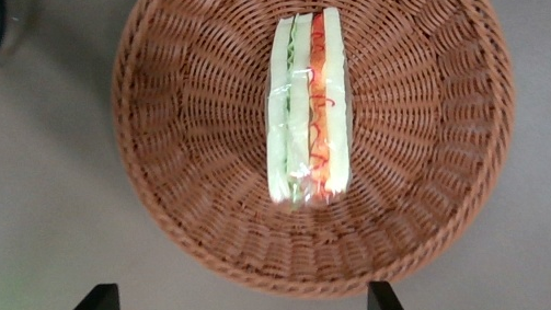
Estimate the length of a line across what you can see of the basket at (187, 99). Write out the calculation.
True size ~ 28.8 cm
Edges: (116, 127), (509, 71)
Apparent size = sqrt((509 - 116)**2 + (127 - 71)**2) = 397 px
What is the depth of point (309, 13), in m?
0.333
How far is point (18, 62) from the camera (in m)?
0.371
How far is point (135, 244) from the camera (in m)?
0.406
